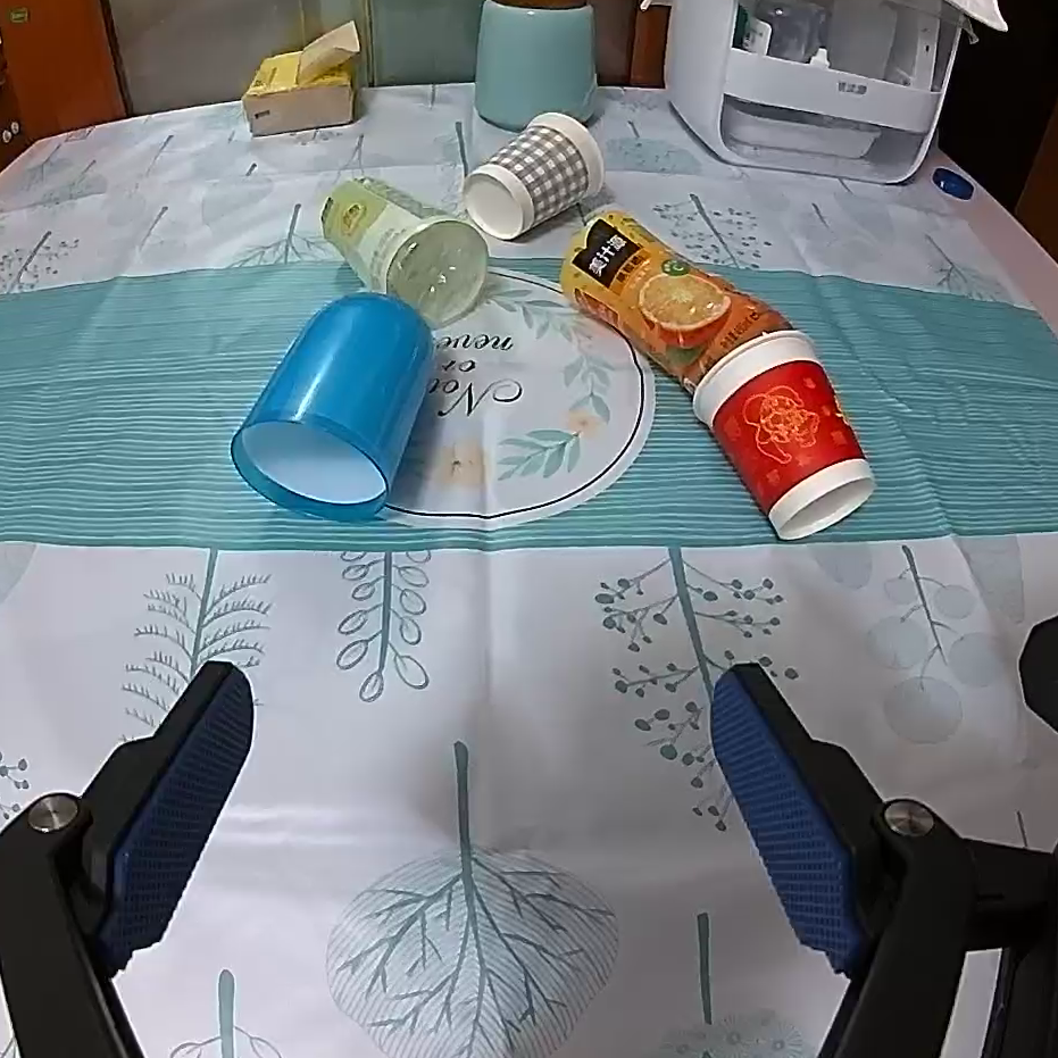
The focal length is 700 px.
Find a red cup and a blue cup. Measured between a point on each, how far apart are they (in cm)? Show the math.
Red cup: at (791, 431), depth ≈ 28.0 cm
Blue cup: at (336, 402), depth ≈ 28.0 cm
Gap across the image ≈ 19.3 cm
Depth gap = 28.0 - 28.0 = 0.0 cm
Distance = √(gap across the image² + depth gap²) = √(19.3² + 0.0²) = 19.3 cm
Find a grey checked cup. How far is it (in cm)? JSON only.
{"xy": [535, 175], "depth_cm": 42.5}
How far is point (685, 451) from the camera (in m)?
0.342
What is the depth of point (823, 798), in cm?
7.6
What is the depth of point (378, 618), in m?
0.283
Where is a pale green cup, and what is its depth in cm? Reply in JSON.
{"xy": [405, 249], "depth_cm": 35.5}
